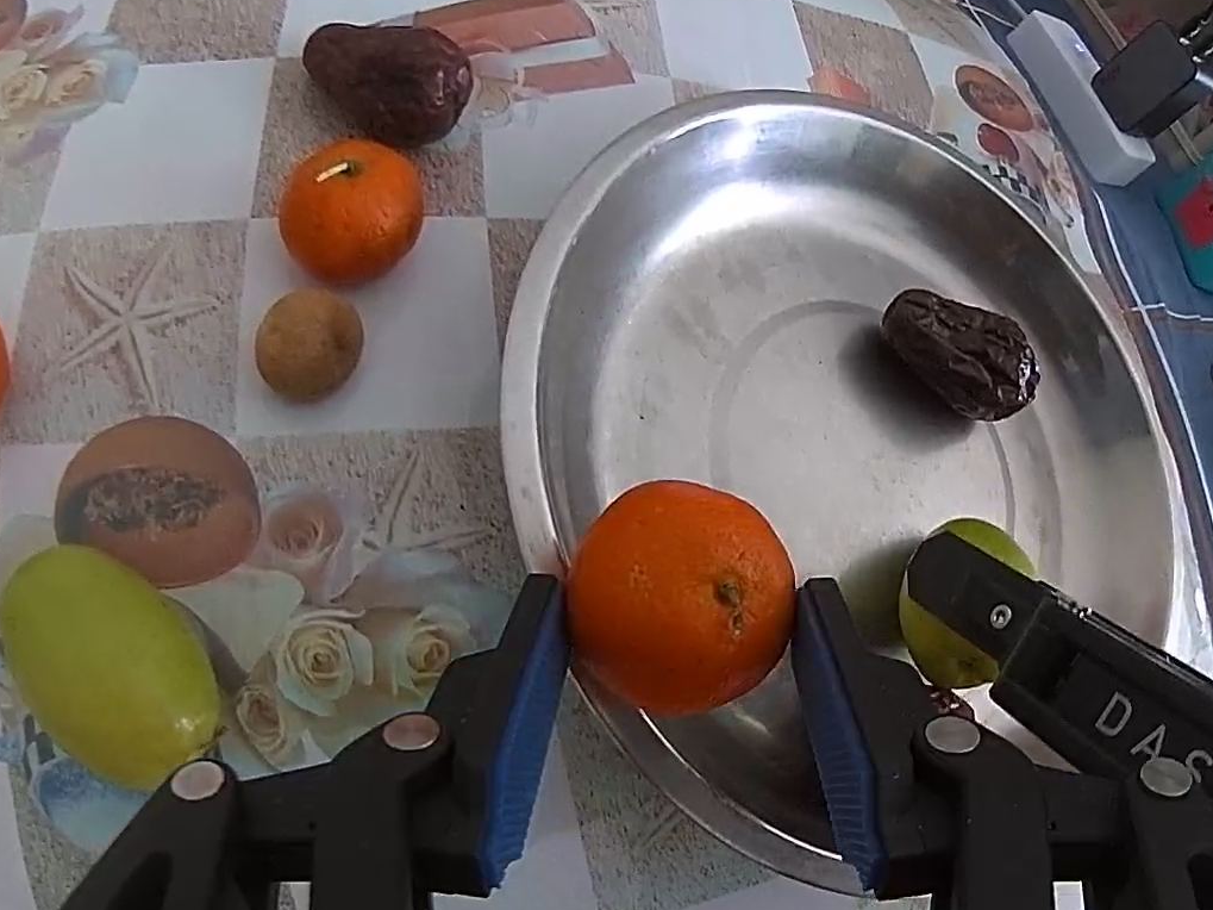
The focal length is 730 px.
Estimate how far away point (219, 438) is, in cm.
14.3
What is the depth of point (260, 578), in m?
0.137
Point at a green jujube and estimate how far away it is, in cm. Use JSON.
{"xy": [108, 666], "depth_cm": 9.2}
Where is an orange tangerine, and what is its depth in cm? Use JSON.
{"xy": [680, 594], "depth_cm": 10.5}
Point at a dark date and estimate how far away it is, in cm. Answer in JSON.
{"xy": [388, 82], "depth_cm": 16.6}
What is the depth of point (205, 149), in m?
0.165
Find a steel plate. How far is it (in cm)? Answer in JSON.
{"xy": [662, 231], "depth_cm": 19.9}
